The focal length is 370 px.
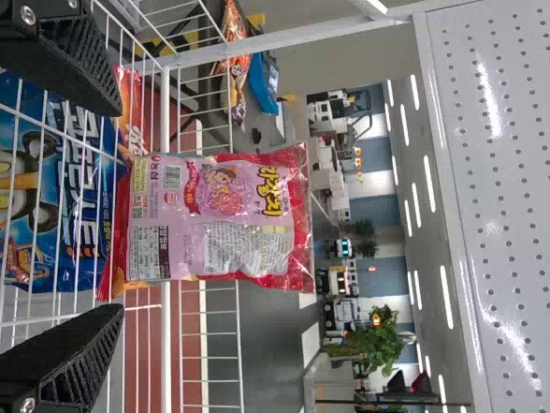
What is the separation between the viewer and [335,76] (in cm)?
239.4

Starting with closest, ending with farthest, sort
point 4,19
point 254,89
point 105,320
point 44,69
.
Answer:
1. point 4,19
2. point 44,69
3. point 105,320
4. point 254,89

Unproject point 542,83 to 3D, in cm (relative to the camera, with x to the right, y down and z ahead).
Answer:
(29.1, -13.4, 40.2)

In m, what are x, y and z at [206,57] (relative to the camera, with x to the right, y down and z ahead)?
(-0.097, -0.211, 0.519)

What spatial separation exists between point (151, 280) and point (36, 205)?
0.152 metres

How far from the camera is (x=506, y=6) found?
0.427m

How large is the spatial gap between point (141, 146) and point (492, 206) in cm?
41.6

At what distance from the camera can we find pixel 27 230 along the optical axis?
393mm

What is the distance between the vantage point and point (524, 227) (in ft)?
1.252

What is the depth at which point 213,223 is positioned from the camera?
378mm

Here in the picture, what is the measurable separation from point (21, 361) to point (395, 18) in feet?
1.659

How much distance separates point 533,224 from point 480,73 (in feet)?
0.584

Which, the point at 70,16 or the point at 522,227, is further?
the point at 522,227

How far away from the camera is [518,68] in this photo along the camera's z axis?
1.349 feet

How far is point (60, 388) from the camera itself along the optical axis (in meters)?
0.110

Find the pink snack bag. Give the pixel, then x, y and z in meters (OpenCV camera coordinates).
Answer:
(220, 219), at (-0.056, 0.013, 0.380)

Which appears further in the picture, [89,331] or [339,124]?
[339,124]

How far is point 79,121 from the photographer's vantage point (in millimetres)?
412
